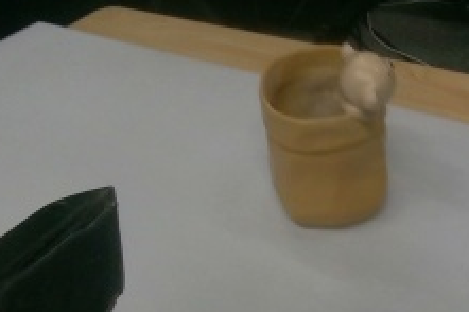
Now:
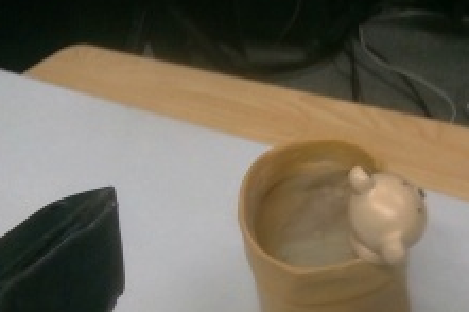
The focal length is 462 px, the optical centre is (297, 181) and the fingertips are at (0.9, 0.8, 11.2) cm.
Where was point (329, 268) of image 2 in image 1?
[324, 120]
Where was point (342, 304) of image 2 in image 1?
[334, 154]
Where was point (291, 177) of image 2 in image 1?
[299, 78]
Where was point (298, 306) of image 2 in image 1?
[301, 154]
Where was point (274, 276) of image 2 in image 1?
[283, 129]
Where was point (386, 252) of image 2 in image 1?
[365, 102]
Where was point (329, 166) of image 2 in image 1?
[329, 71]
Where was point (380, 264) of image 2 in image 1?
[363, 119]
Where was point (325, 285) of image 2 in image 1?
[321, 134]
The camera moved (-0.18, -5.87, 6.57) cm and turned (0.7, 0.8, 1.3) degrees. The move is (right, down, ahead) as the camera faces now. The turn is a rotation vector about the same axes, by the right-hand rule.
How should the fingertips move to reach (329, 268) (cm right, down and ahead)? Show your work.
Match in image 1: (324, 120)
Lens distortion: small
With the camera's turn undone = (324, 120) rotated by (-0.7, -0.8, -1.3) degrees = (316, 125)
Shift in y = 125 - 268 = -143 px
Pixels from centre = 125 - 181 = -56 px
Depth = (focal length * move down - pixels from centre * move ahead) / shift = (462 * (-5.87) - (-56) * 6.57) / (-143) = (-2711.94 - (-367.92)) / (-143) = -2344.02 / (-143) = 16.4 cm
Right of the camera = (x - centre x) * depth / focal length = (329 - 297) * 16.4 / 462 = 1.1 cm
Down from the camera = (y - centre y) * depth / focal length = (268 - 181) * 16.4 / 462 = 3.1 cm
Offset = (right, down, depth) - fingertips = (1.1, 3.1, 16.4) - (0.9, 0.8, 11.2) = (0.2, 2.3, 5.2) cm
Between the fingers? no
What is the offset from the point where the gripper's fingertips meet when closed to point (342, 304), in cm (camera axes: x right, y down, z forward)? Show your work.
Match in image 1: (334, 154)
Lens distortion: small
With the camera's turn undone = (334, 154) rotated by (-0.7, -0.8, -1.3) degrees = (327, 159)
Shift in y = 159 - 304 = -145 px
Pixels from centre = 159 - 181 = -22 px
Depth = (focal length * move down - pixels from centre * move ahead) / shift = (462 * (-5.87) - (-22) * 6.57) / (-145) = (-2711.94 - (-144.54)) / (-145) = -2567.4 / (-145) = 17.7 cm
Right of the camera = (x - centre x) * depth / focal length = (342 - 297) * 17.7 / 462 = 1.7 cm
Down from the camera = (y - centre y) * depth / focal length = (304 - 181) * 17.7 / 462 = 4.7 cm
Offset = (right, down, depth) - fingertips = (1.7, 4.7, 17.7) - (0.9, 0.8, 11.2) = (0.8, 3.9, 6.5) cm
Between the fingers? no
